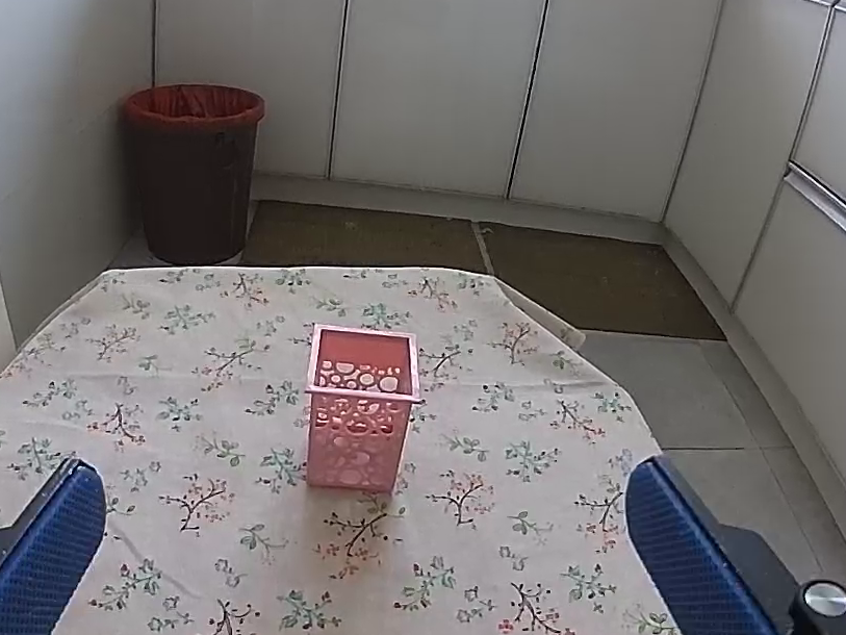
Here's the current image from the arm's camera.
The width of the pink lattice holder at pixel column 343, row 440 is 6.8 cm.
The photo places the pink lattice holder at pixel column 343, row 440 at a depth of 44.5 cm.
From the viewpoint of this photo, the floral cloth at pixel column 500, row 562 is 42.8 cm away.
